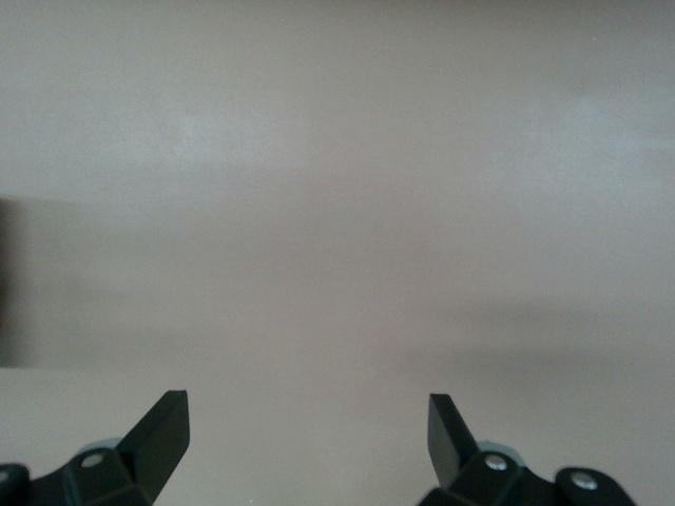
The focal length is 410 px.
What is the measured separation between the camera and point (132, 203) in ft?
1.908

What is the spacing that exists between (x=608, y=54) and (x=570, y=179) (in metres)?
0.167

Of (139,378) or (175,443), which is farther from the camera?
(139,378)

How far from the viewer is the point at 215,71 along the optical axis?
21.82 inches

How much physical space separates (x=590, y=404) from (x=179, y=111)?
72.2 cm

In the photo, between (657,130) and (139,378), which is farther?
(139,378)

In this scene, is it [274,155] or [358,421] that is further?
[358,421]

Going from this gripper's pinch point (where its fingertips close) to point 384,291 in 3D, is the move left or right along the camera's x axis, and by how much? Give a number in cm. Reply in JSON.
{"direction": "right", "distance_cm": 7.4}

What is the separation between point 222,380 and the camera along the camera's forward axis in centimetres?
60.9

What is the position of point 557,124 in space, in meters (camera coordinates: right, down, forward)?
(0.292, -0.175, 0.545)

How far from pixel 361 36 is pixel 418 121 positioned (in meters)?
0.136

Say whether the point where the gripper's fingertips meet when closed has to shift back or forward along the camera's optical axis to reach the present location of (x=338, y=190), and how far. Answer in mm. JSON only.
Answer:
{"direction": "forward", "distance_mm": 404}

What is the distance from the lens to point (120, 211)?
22.98 inches

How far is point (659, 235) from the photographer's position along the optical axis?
21.95 inches

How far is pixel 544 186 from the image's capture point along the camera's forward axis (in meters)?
0.556

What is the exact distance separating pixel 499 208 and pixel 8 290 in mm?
727

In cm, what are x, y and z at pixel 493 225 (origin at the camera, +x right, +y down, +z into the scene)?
(21.2, -4.1, 56.5)

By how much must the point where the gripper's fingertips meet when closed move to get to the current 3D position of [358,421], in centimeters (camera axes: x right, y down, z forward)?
(3.8, 19.0, 44.5)

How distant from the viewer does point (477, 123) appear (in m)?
0.549

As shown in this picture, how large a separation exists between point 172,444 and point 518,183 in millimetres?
541

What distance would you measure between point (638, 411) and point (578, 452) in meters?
0.105

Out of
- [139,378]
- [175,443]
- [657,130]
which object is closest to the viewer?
[175,443]

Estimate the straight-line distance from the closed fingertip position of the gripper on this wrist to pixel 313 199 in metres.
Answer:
0.430

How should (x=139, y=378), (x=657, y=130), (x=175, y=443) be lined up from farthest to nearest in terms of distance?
1. (x=139, y=378)
2. (x=657, y=130)
3. (x=175, y=443)

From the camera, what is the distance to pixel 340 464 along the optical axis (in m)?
0.619

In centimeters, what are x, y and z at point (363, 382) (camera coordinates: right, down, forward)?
(3.4, 18.8, 60.1)

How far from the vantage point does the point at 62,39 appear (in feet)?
1.827
